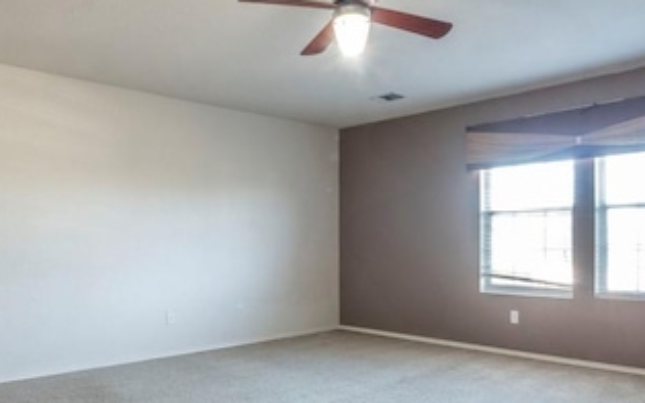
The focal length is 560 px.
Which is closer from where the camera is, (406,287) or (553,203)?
(553,203)

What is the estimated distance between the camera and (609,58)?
14.9 ft

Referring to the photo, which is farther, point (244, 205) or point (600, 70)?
point (244, 205)

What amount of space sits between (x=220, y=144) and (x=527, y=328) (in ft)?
11.7

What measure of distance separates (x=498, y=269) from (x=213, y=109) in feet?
10.9

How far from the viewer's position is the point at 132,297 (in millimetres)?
5209

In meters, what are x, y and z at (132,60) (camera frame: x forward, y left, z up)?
(4.51, 1.51, 1.11)

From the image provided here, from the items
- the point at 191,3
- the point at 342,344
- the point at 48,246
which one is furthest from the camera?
the point at 342,344

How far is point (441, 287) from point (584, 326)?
4.85ft

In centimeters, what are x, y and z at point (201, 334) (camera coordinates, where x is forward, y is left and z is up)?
(566, 122, -136)

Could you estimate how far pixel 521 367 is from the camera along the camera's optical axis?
4793 mm

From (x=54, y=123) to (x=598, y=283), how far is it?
4898mm

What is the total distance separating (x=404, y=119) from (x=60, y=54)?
360cm

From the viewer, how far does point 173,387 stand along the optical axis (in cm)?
422

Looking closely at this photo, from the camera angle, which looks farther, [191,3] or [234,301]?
[234,301]

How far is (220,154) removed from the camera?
598 centimetres

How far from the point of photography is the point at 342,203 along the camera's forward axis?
7.07 metres

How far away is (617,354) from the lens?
15.5ft

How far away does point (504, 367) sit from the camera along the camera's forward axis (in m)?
4.80

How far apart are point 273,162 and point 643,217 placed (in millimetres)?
3705

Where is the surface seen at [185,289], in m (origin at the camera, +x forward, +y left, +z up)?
(5.58, 1.37, -0.89)

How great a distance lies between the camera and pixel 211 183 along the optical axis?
19.3ft

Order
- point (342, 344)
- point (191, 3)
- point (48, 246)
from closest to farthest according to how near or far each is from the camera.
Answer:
point (191, 3) < point (48, 246) < point (342, 344)
